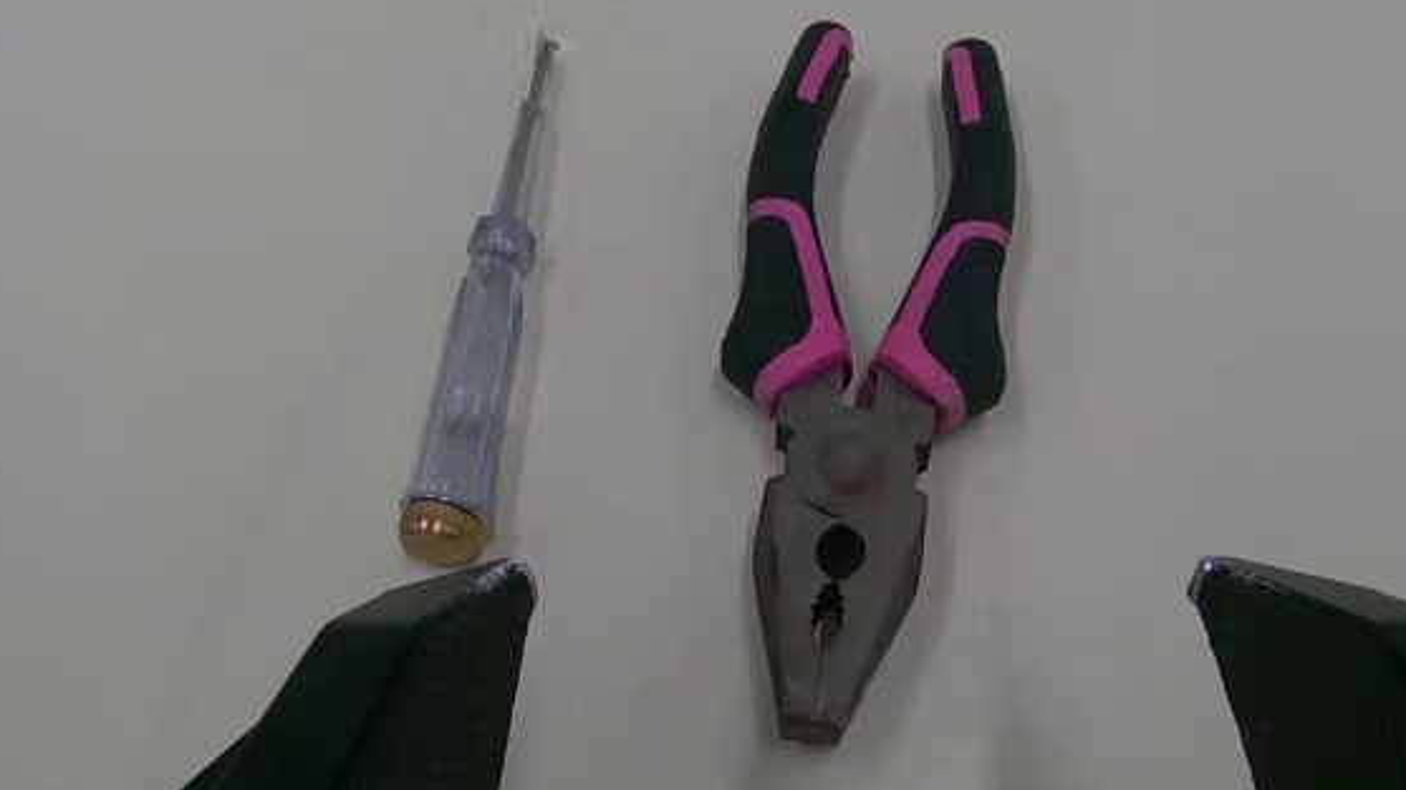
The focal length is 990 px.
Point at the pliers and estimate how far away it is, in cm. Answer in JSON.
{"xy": [836, 556], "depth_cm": 15.2}
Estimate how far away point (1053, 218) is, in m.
0.200
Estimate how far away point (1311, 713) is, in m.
0.081
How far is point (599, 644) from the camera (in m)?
0.155
